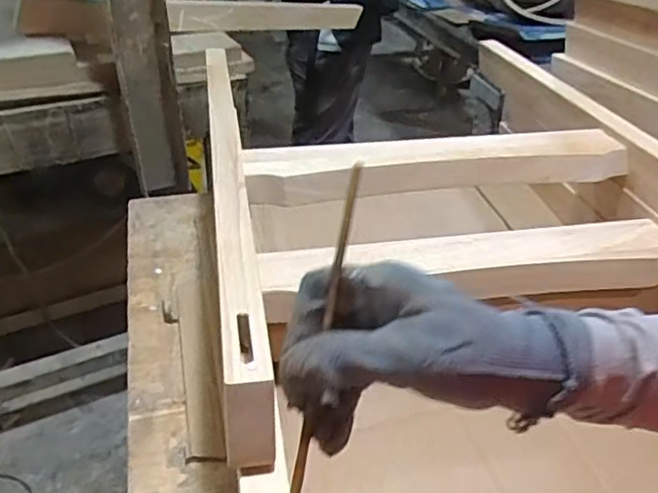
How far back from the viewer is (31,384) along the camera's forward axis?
1425mm

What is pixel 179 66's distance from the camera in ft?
3.830

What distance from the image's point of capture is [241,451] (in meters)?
0.370

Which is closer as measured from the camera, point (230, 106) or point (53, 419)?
point (230, 106)

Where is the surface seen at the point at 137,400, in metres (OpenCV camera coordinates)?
(-0.188, 0.151, 0.582)

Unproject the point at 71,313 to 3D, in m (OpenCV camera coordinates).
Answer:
(-0.674, 0.176, 1.554)

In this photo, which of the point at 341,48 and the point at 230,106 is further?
the point at 341,48

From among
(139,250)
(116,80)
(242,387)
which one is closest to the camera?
(242,387)

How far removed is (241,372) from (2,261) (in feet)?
4.068

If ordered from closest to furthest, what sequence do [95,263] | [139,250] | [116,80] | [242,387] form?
[242,387]
[139,250]
[116,80]
[95,263]

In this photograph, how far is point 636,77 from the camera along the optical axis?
2.823ft

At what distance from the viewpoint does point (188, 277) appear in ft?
2.397

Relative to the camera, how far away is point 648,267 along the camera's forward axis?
24.26 inches

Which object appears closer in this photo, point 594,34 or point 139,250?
point 139,250

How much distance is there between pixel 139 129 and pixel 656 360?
3.627 ft

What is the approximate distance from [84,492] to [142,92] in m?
0.905

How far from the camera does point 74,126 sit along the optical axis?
1.138 metres

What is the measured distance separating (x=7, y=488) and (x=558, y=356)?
4.874ft

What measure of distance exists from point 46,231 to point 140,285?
3.131 ft

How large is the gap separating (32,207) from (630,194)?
1.363 m

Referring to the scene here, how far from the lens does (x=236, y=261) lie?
0.466m

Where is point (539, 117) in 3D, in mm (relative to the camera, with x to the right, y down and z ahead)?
(323, -198, 901)

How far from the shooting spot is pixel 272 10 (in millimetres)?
1323
